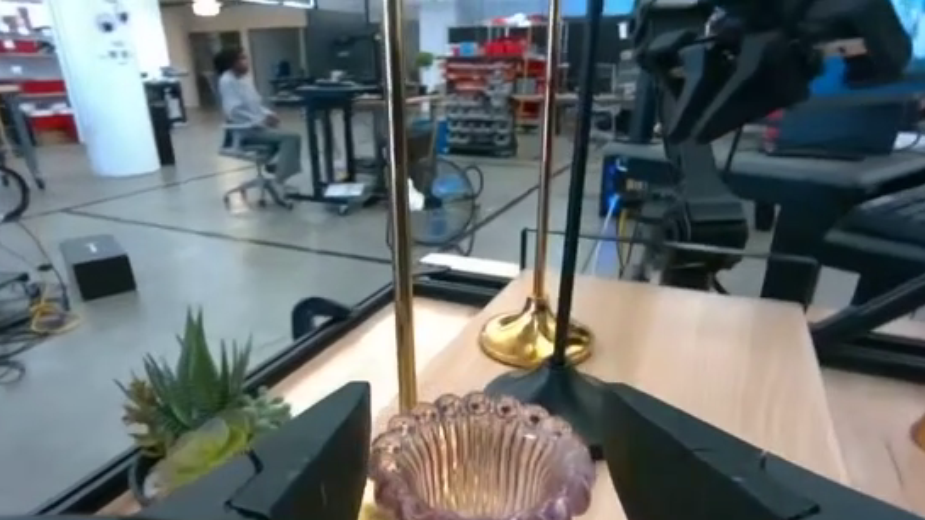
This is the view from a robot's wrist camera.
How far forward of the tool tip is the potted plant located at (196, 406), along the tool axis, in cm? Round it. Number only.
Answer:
23
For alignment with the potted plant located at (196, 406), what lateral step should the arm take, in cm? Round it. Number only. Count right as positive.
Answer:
-17
